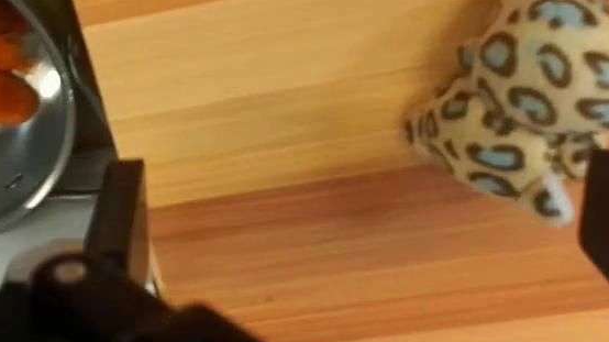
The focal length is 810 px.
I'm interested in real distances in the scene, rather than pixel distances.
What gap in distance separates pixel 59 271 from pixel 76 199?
196 millimetres

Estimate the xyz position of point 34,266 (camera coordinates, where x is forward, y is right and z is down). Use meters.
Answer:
(0.116, -0.039, 0.014)

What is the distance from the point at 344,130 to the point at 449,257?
53 mm

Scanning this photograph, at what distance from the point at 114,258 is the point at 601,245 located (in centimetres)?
9.2

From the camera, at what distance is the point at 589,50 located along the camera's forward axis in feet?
0.60

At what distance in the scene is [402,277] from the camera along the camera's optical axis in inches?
9.96

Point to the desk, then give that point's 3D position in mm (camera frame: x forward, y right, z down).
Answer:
[274, 107], at (225, -9, -18)

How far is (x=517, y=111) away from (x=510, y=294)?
0.08 meters

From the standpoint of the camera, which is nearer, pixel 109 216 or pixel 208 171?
pixel 109 216

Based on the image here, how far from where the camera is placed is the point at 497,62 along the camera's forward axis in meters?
0.20

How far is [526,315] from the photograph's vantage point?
26.0cm

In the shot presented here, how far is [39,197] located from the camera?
0.29m

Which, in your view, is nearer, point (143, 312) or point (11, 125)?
point (143, 312)

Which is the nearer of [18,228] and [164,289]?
[164,289]

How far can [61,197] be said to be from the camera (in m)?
0.30

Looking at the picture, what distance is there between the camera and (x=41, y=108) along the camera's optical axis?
29.4 centimetres

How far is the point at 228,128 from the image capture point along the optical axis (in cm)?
22.7

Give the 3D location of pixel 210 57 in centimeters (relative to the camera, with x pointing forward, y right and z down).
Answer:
(21.7, -2.6, -3.1)
